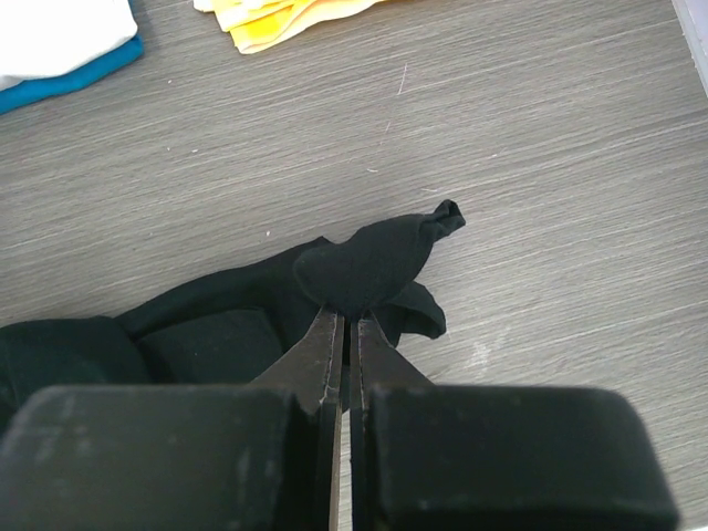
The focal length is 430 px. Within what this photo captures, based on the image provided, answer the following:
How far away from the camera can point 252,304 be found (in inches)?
11.80

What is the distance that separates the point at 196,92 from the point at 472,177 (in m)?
0.234

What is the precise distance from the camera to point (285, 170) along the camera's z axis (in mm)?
343

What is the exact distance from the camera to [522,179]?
1.119 feet

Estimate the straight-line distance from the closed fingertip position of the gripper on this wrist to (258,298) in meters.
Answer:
0.164

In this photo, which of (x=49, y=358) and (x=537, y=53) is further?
(x=537, y=53)

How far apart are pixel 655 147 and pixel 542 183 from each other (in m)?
0.097

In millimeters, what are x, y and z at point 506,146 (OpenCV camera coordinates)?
(120, -94, 344)

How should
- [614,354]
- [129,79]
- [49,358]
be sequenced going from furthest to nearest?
1. [129,79]
2. [614,354]
3. [49,358]

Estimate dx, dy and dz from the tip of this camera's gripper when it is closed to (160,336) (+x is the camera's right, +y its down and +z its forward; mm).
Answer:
(-129, 31, 142)

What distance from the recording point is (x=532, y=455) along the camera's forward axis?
3.1 cm

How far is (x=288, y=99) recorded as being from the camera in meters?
0.350

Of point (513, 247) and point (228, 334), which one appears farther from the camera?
point (513, 247)

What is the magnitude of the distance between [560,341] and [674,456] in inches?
4.57

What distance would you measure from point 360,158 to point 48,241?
0.835 ft

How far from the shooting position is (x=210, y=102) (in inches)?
13.77

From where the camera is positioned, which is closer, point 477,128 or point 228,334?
point 228,334

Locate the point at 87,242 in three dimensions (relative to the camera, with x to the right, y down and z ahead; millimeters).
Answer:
(-210, -17, 337)

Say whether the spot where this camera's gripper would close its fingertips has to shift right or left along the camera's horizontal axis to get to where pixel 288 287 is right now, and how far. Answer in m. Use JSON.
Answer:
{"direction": "left", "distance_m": 0.044}

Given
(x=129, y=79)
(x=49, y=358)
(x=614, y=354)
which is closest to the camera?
(x=49, y=358)

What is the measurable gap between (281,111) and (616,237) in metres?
0.283

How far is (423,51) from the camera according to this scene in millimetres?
354

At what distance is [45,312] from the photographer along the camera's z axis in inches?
13.04

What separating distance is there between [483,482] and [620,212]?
370 mm

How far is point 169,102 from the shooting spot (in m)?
0.350

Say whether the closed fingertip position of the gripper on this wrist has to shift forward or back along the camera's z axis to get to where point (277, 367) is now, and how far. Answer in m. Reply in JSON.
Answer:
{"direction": "back", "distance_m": 0.061}

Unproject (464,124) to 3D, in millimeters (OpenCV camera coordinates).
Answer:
(87, -113, 347)
